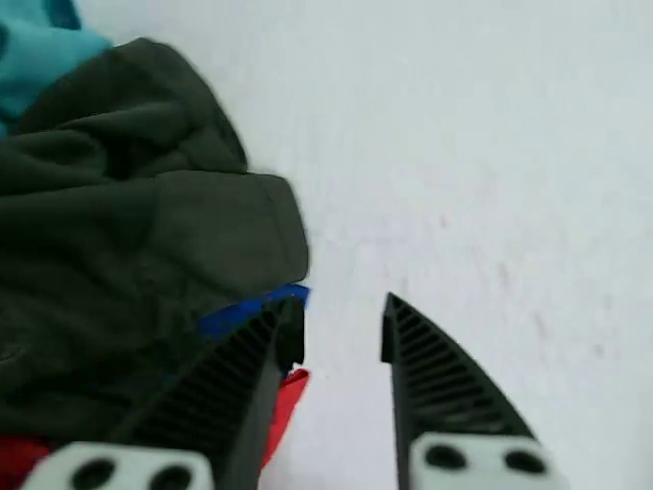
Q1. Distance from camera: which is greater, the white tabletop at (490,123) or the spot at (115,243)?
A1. white tabletop at (490,123)

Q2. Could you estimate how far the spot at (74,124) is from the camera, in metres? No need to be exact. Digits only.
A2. 0.20

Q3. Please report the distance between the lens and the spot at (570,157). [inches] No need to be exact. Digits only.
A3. 9

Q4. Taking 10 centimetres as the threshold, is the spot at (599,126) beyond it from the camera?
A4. Yes.

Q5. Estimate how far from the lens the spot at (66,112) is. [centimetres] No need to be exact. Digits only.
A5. 21

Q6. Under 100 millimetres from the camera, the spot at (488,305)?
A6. No.

